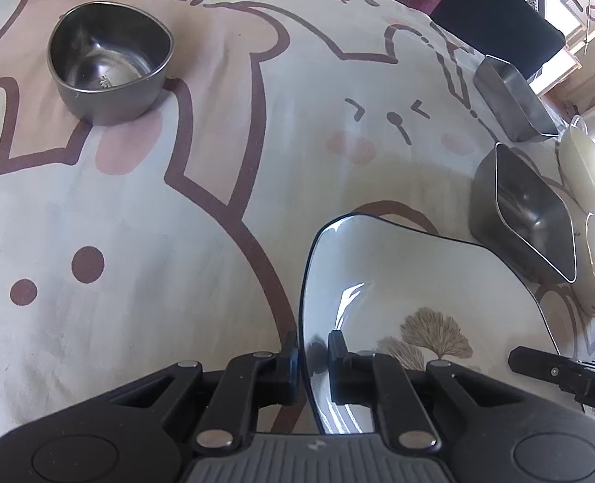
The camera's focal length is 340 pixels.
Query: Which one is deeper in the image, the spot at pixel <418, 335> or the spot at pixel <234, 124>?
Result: The spot at pixel <234, 124>.
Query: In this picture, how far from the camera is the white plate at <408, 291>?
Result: 7.9 inches.
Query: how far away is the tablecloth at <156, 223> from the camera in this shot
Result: 7.6 inches.
